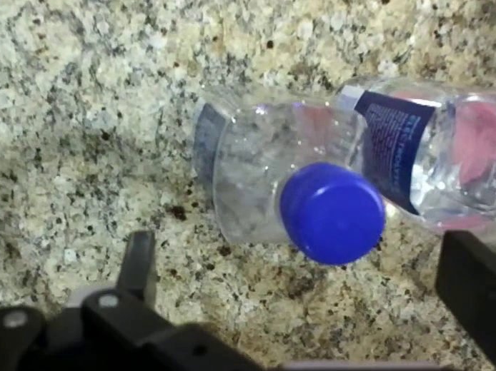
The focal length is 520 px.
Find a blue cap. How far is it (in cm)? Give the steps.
Location: (331, 204)
Edges: (293, 174), (369, 250)
Span in pixels = sqrt((369 - 293)^2 + (250 - 174)^2) = 107 px
Real span: about 3.4 cm
Distance from the camera = focal length * real span / span in pixels = 520 * 3.4 / 107 = 16.5 cm
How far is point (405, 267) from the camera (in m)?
0.37
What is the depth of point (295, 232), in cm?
16.5
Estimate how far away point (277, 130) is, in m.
0.19
